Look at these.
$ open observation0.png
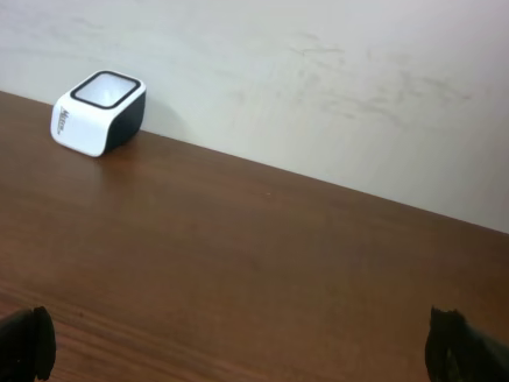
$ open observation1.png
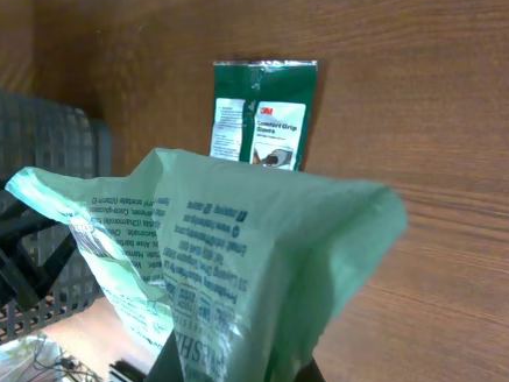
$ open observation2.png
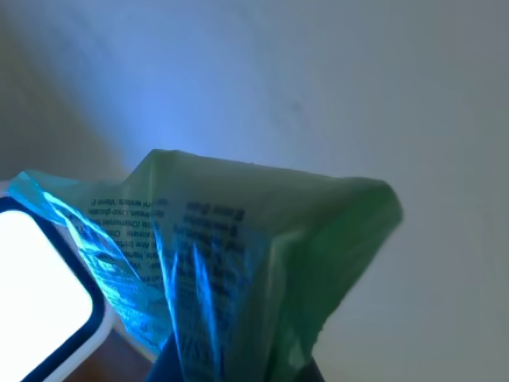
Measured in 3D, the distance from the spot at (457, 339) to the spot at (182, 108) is 17.9 centimetres.
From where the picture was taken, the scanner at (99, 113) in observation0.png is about 48.9 centimetres away.
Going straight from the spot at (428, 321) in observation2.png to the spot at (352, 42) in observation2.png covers 14.5 centimetres.
